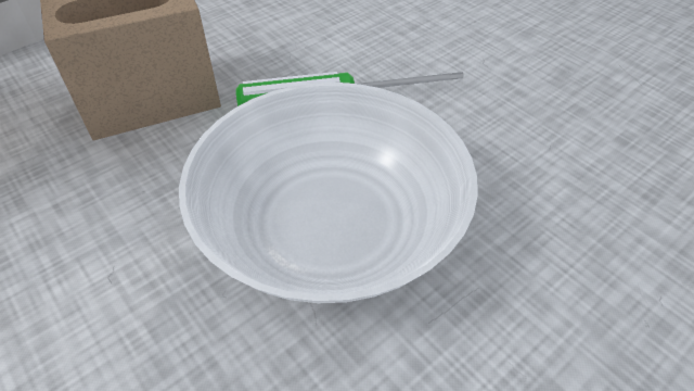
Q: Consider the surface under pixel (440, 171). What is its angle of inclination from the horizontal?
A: 55 deg
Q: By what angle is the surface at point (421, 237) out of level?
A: 42 deg
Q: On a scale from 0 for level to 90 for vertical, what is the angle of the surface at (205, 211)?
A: 58 deg
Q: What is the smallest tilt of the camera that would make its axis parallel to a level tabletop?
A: 48 deg
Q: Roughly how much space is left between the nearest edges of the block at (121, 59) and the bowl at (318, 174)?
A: 5.3 cm
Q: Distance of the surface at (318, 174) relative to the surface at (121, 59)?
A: 13.1 cm
